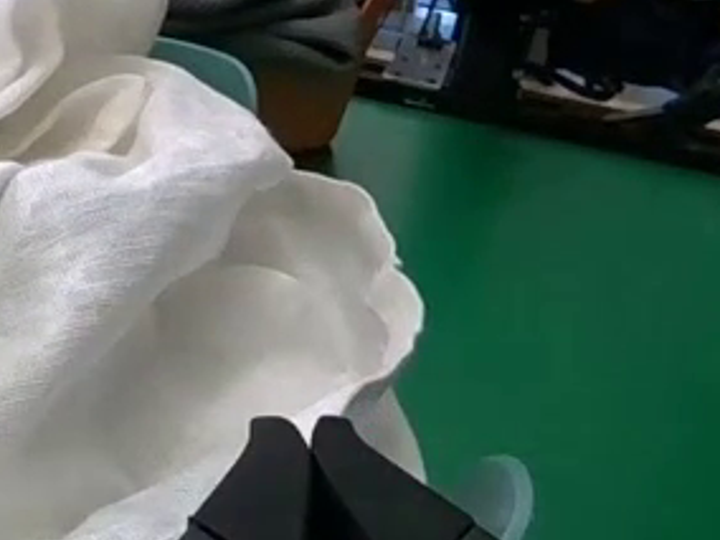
depth to point 444,112 (meters)	0.699
camera-to-point 627,102 distance (meters)	0.748
farther object (point 176,495 | point 204,125)	point 204,125
closest between point 59,3 and point 475,92	point 59,3
Distance (point 627,102, point 475,92) (meters)	0.141
point 718,277 camera distance (meters)	0.507
